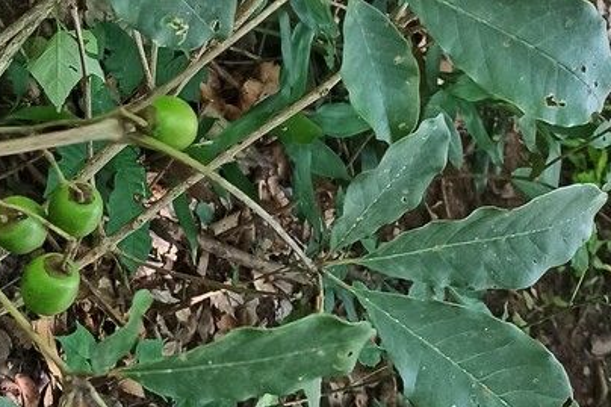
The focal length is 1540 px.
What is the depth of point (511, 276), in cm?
60.8
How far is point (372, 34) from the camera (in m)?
0.591
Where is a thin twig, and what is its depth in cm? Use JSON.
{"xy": [102, 247], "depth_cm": 75.6}
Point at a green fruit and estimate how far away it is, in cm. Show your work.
Position in the image: (50, 285)
Endpoints: (35, 315), (62, 254)
Apparent size = sqrt((62 - 35)**2 + (315 - 254)**2) = 67 px
True size ~ 2.5 cm
Depth = focal length * true size / apparent size = 1540 * 2.5 / 67 = 57.5 cm
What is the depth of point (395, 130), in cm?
60.4
